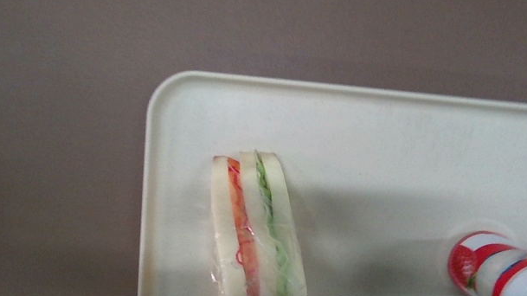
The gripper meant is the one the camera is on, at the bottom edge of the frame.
How far should the hand move laterally to line up with the tray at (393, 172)? Give it in inches. Use a full sentence.
The side offset from the fingertips to the tray works out to 4.2 inches to the right.
What forward distance along the approach axis separates the fingertips from the tray? Give it in inches. Use a full sentence.
The forward distance from the fingertips along the tool axis to the tray is 3.4 inches.
wrist camera: gripper needs up or down to point at the tray? Use a full sentence.
The gripper, to aim squarely at the tray, must move in the image up.
